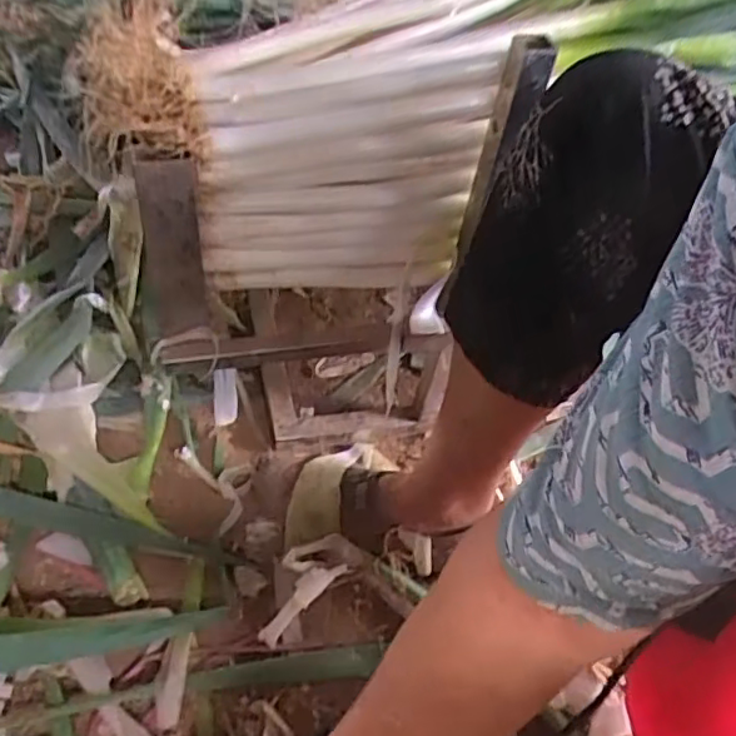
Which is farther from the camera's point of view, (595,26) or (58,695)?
(58,695)

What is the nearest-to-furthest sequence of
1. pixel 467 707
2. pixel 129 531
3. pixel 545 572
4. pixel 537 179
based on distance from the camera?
pixel 545 572 < pixel 467 707 < pixel 537 179 < pixel 129 531

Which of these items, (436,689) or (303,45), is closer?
(436,689)

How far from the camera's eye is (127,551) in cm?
64.2

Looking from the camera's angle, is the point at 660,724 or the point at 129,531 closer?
the point at 660,724

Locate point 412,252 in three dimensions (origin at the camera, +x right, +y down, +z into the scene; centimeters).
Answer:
(3.9, -10.1, 61.2)

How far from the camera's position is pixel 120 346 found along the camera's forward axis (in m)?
0.784

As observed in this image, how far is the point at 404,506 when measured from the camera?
0.624 meters

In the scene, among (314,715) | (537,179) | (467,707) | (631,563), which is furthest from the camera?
(314,715)

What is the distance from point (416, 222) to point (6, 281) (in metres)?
0.531

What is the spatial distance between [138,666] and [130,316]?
1.334 ft

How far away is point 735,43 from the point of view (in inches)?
19.49

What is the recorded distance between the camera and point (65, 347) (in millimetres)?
746

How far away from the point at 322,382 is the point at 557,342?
0.398m

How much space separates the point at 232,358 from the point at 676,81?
38.1cm

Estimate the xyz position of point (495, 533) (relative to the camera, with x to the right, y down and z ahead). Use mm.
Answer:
(62, 81, 343)

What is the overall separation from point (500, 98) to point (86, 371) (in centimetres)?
50.9

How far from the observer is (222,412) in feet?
2.204

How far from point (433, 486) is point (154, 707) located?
0.941ft

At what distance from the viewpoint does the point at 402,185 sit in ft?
1.858

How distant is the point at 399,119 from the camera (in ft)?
1.708

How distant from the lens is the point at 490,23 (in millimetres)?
555

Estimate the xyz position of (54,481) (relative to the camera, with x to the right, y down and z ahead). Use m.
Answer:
(-0.301, 0.109, 0.673)
